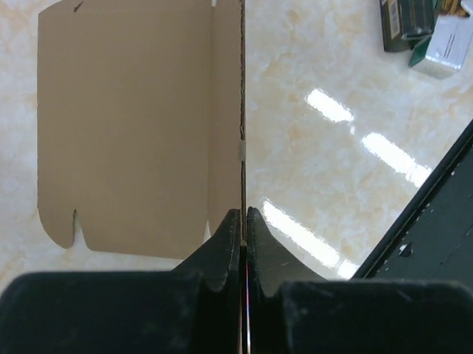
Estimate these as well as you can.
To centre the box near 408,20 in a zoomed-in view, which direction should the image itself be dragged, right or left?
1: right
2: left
2
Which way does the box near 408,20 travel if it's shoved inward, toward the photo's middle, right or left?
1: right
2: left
2
